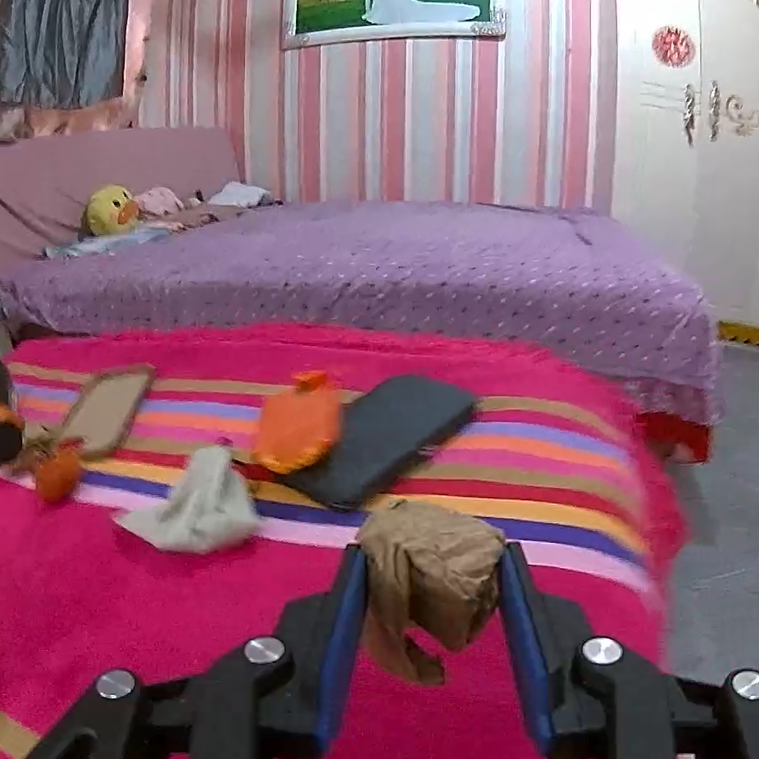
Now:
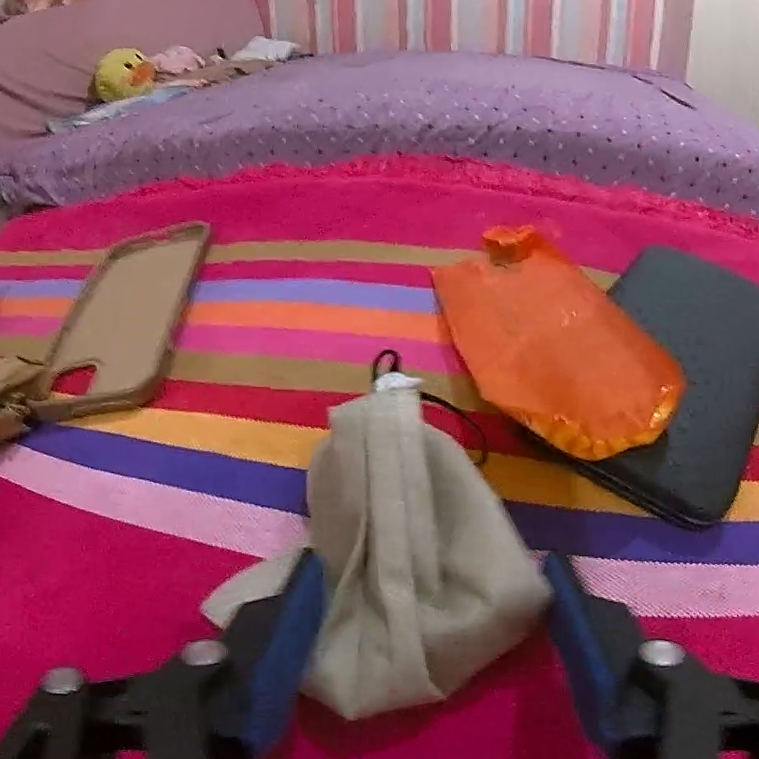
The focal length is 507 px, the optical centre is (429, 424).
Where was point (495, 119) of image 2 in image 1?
[400, 276]
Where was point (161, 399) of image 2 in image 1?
[116, 456]
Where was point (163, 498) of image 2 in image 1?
[111, 494]
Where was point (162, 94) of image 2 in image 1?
[144, 234]
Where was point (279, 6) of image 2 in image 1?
[253, 149]
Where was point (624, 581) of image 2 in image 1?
[293, 529]
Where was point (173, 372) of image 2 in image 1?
[124, 445]
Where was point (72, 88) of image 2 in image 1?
[68, 217]
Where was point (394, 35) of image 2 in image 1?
[354, 182]
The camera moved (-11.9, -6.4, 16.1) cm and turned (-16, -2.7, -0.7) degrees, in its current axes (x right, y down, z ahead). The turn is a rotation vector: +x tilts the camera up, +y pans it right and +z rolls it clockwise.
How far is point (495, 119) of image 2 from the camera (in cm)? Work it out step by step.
Match in image 1: (400, 276)
Lens distortion: too large to triangulate
Estimated depth ≈ 73.7 cm
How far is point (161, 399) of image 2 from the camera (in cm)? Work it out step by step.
Match in image 1: (116, 456)
Lens distortion: too large to triangulate
Estimated depth ≈ 18.3 cm
